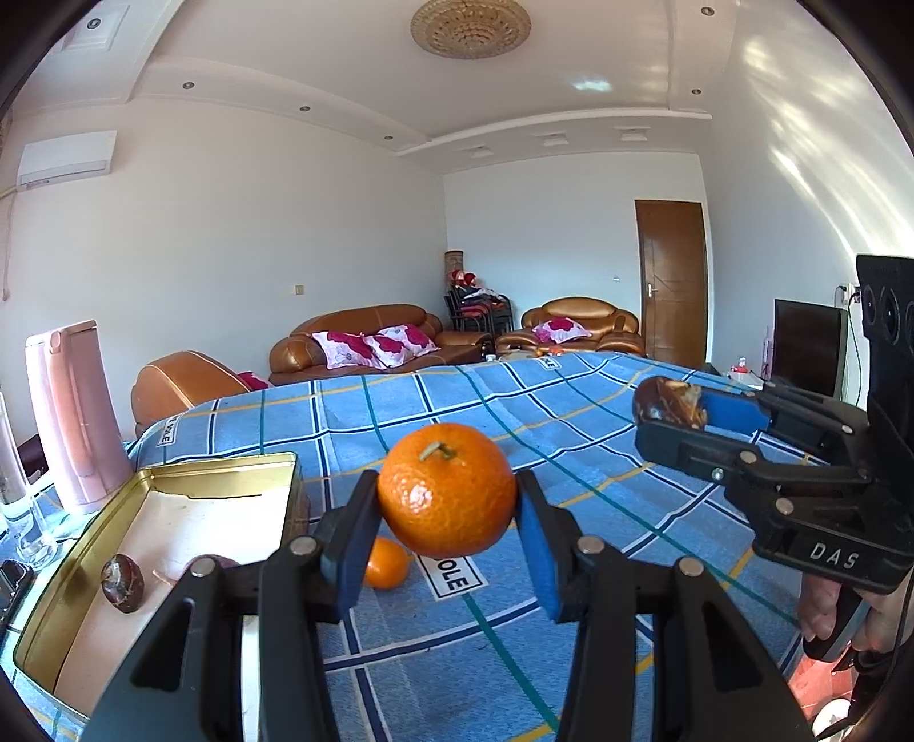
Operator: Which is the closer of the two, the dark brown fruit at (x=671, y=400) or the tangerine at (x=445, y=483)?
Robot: The tangerine.
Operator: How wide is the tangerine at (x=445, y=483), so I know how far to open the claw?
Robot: 4 cm.
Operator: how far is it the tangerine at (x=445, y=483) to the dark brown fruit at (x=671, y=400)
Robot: 10 cm.
